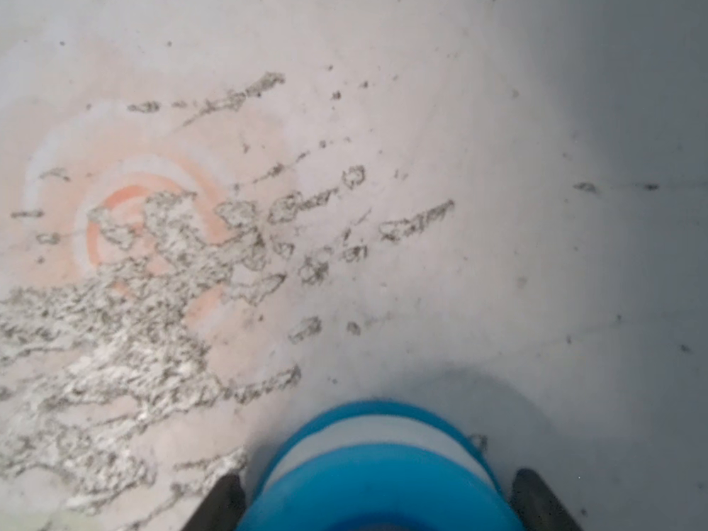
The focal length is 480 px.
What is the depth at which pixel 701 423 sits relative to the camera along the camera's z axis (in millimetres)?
100

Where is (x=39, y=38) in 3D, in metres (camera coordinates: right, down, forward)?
(-0.071, -0.048, 0.106)

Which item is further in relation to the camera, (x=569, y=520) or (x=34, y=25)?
(x=34, y=25)

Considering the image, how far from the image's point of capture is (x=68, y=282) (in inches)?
4.18

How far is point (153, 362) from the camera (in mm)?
106

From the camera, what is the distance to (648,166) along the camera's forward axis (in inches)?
3.89

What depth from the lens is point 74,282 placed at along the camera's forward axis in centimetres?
10.6

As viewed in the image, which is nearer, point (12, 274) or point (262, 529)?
point (262, 529)

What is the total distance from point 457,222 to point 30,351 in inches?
3.77

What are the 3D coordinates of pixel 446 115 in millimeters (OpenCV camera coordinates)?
(20, -31, 101)

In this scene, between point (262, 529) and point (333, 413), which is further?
point (333, 413)

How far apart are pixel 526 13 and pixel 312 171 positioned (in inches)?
2.24

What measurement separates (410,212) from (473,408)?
40mm

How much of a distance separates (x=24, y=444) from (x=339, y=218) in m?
0.081

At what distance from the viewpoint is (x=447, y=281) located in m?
0.102

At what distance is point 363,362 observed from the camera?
103 millimetres

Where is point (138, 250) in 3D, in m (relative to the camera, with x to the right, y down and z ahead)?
(-0.047, -0.003, 0.105)

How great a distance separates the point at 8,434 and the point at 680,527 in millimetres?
142

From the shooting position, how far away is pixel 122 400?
0.106 m

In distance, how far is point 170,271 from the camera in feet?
0.345

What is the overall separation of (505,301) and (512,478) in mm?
34
